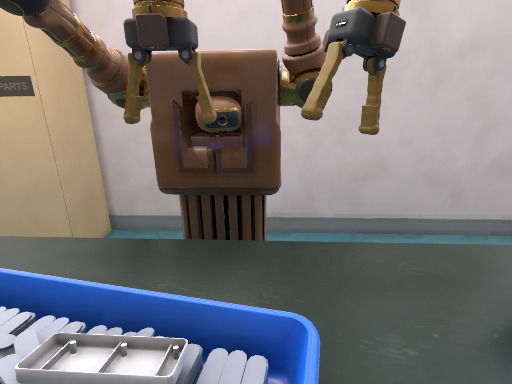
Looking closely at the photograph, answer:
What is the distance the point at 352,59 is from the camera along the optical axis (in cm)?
183.0

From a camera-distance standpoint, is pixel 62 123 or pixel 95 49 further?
pixel 62 123

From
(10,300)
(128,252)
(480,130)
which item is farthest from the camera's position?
(480,130)

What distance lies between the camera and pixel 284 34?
1810 mm

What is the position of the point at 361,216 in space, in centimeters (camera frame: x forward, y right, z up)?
(215.1, 75.3, -17.5)

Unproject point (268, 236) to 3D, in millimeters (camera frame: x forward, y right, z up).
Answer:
(2158, 90, -319)

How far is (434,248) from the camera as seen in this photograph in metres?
0.481

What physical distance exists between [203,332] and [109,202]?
7.277 feet

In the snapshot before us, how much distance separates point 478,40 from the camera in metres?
1.757

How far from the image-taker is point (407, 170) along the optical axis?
2.025 metres

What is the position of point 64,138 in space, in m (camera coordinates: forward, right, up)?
(1.770, -1.125, 0.314)

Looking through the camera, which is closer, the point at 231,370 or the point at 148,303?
the point at 231,370

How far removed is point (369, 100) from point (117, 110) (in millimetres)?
1971

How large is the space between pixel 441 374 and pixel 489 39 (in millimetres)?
2172

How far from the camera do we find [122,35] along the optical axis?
73.51 inches

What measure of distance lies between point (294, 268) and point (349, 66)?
1.740 metres

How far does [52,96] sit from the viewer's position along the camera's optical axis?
5.488ft

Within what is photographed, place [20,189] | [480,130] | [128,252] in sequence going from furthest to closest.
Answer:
[480,130], [20,189], [128,252]

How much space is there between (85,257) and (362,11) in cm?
51.0

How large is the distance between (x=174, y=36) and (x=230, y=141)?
1.216 feet

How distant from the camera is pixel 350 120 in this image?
194.5 cm

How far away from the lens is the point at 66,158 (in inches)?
70.41

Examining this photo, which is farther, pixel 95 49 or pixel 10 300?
pixel 95 49
